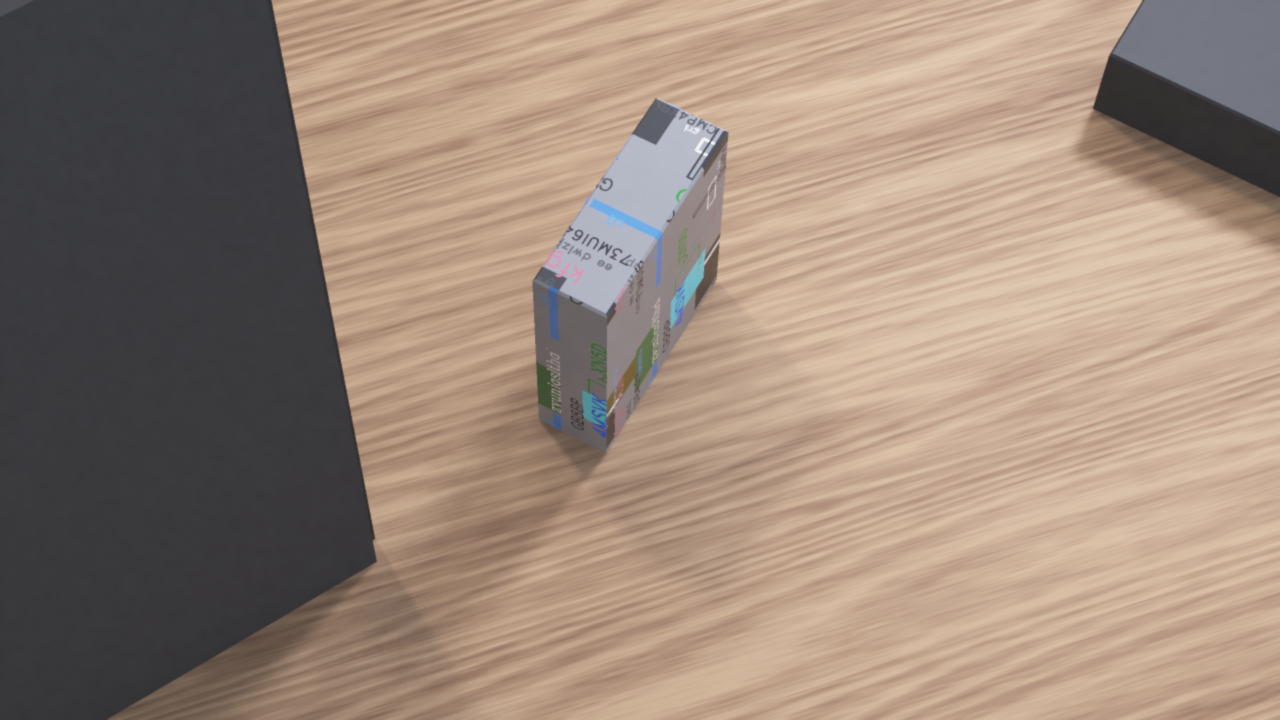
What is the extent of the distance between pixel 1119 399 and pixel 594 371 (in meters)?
0.176

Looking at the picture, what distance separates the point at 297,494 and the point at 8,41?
0.242 m

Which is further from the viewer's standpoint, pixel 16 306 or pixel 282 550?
pixel 282 550

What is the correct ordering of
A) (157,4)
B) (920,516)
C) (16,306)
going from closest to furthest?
(157,4), (16,306), (920,516)

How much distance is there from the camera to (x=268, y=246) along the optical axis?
1.920 feet

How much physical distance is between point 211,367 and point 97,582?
0.287ft

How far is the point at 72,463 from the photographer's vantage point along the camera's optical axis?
2.001 ft

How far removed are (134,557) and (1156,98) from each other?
37.1 centimetres

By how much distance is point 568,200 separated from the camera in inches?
32.47

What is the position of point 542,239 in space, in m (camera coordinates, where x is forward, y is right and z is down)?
(0.817, -0.032, -0.040)

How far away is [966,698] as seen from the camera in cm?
74.3

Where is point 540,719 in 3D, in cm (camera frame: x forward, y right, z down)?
(73.8, -3.0, 10.7)

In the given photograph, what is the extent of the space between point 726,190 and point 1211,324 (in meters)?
0.164

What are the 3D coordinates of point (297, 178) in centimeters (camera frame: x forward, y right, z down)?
(57.0, -7.9, -4.2)

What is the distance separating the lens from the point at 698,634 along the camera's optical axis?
75.2 cm

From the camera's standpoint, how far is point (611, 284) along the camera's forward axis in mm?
708

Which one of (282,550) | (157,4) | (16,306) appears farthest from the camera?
(282,550)

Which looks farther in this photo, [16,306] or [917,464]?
[917,464]

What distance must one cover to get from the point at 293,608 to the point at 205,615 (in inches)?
1.51

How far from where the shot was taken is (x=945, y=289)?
810 mm

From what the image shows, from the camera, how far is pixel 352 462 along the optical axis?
69.9cm

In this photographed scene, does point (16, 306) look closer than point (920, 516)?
Yes

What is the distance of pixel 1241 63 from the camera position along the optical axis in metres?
0.815
